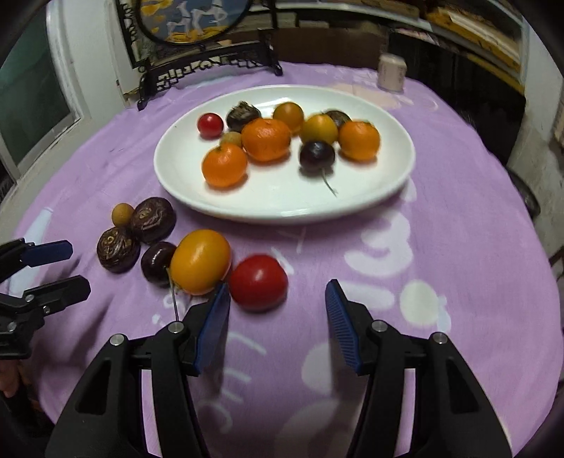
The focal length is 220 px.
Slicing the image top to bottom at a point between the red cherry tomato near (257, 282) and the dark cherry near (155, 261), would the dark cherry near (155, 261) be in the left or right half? Left.
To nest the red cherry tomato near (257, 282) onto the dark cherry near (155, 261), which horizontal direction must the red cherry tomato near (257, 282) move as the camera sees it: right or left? Left.
